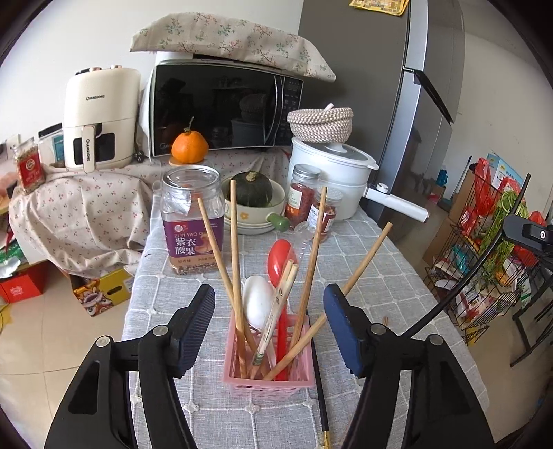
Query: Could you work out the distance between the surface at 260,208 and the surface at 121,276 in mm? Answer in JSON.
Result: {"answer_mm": 496}
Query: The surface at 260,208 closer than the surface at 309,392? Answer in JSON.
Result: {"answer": false}
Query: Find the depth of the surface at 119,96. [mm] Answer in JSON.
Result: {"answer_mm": 359}
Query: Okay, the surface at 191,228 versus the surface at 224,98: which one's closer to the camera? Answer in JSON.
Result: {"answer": "surface at 191,228"}
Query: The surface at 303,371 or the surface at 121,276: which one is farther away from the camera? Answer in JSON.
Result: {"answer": "surface at 121,276"}
